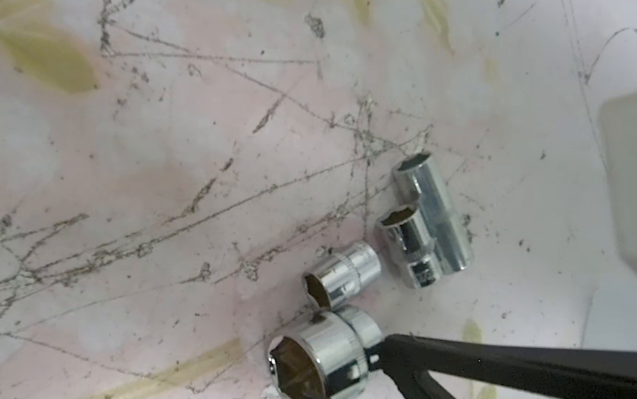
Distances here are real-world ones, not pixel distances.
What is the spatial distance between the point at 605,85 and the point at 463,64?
0.352ft

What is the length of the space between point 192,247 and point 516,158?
0.170 metres

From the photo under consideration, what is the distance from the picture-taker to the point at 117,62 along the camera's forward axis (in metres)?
0.145

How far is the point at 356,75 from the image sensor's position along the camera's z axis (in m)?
0.199

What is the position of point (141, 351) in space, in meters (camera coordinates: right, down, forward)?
(-0.059, 0.048, 0.147)

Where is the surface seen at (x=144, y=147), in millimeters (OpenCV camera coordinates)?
(-58, -16, 149)

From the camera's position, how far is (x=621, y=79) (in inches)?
11.87

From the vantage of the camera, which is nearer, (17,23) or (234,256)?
(17,23)

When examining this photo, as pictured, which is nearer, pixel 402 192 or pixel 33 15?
pixel 33 15

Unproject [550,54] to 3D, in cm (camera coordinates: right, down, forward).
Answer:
(11.2, -6.7, 26.7)

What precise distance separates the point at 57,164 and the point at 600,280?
28.7 centimetres

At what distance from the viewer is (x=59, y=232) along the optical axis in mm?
133

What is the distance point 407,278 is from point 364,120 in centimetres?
6.4

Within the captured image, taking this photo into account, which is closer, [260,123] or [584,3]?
[260,123]

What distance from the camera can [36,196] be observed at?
130 millimetres

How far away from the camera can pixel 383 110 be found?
0.206 meters

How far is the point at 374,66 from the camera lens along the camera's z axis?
20.4 cm

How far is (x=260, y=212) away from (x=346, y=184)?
0.040 meters

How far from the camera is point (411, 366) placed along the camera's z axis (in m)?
0.171

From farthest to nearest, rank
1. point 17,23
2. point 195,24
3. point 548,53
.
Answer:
point 548,53 > point 195,24 > point 17,23

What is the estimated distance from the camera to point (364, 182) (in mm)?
200

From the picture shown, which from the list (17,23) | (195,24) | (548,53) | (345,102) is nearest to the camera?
(17,23)
